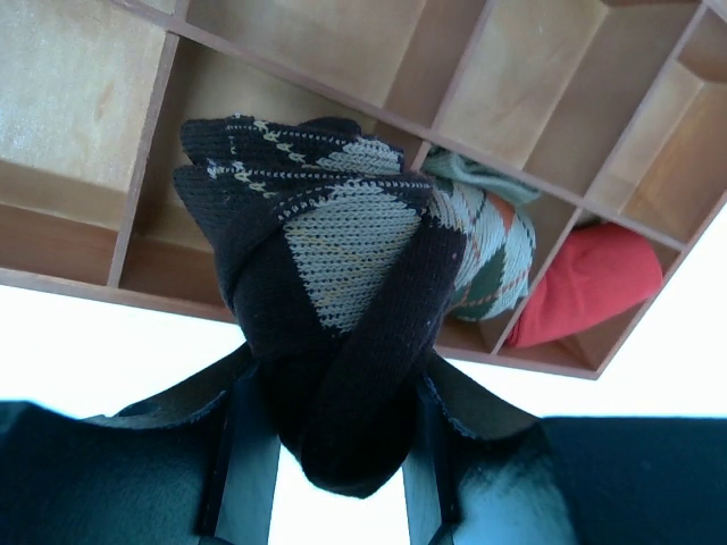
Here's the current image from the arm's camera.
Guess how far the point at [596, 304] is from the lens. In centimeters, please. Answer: Approximately 22.8 centimeters.
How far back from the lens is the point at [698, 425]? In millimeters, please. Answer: Approximately 34 millimeters.
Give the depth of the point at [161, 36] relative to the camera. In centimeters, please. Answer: 15.5 centimeters or so.
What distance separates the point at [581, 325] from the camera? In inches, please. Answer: The point at [581, 325] sits about 9.1 inches away.
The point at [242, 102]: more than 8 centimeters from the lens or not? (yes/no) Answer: Yes
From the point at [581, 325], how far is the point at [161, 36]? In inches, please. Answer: Around 9.0 inches.
